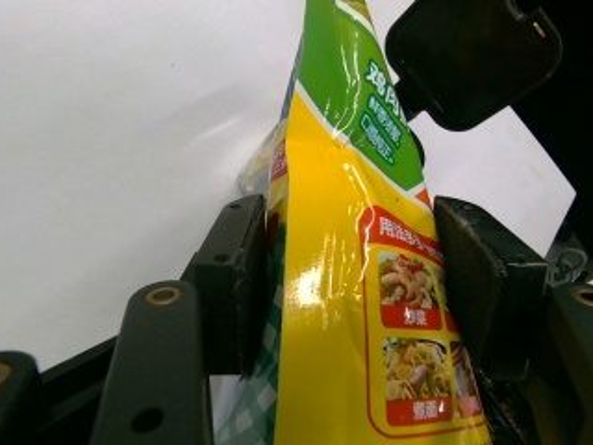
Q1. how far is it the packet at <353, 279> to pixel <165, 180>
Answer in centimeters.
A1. Approximately 19.4 cm.

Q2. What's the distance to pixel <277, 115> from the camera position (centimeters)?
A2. Approximately 29.8 cm.

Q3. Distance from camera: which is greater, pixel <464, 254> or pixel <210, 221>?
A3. Pixel <210, 221>.

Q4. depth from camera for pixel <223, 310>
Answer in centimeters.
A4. Approximately 7.7 cm.

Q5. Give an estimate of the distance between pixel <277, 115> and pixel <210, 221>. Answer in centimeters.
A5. Approximately 9.9 cm.

